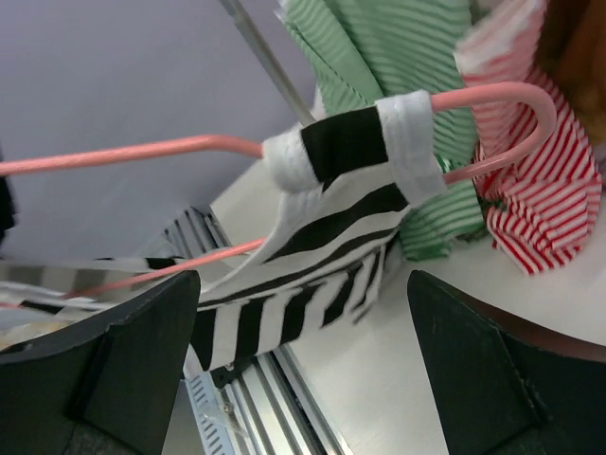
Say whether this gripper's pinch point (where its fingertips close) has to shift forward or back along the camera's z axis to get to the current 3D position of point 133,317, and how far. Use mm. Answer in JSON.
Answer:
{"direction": "back", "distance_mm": 53}

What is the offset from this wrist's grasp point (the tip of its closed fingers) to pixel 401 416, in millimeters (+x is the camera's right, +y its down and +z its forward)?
(99, 169, 226)

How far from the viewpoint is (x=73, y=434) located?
71mm

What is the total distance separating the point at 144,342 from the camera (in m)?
0.101

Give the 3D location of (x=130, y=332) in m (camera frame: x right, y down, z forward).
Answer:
(-0.045, 0.025, 0.093)

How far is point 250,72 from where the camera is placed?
693mm

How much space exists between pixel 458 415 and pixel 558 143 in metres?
0.368

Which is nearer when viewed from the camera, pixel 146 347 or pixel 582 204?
pixel 146 347

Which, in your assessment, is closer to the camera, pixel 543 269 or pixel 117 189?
pixel 543 269

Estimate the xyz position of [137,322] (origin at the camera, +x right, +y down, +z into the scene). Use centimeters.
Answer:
(-4.4, 2.4, 9.7)

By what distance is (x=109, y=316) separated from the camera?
9.8 centimetres

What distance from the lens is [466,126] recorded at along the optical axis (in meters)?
0.337

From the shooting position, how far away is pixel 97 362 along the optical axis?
0.078 meters

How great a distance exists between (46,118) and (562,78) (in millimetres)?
711

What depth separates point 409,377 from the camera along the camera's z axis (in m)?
0.391

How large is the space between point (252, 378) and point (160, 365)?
40.9 cm

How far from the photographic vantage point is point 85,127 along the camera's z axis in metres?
0.613

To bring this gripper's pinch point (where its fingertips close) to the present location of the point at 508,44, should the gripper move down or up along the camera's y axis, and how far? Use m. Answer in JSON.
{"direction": "up", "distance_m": 0.159}

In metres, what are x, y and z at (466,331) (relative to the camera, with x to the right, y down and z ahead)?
(0.042, 0.026, 0.097)

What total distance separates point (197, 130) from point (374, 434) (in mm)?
589

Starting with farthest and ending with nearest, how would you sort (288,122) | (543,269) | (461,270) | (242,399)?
(288,122) > (242,399) > (461,270) > (543,269)

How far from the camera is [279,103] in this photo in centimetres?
75.5

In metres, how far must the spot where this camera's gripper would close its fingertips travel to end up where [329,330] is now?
0.338

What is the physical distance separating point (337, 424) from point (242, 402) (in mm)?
138

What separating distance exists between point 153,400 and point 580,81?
1.511 feet

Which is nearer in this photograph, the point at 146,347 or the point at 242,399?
the point at 146,347

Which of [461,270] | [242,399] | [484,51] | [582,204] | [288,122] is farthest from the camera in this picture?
[288,122]
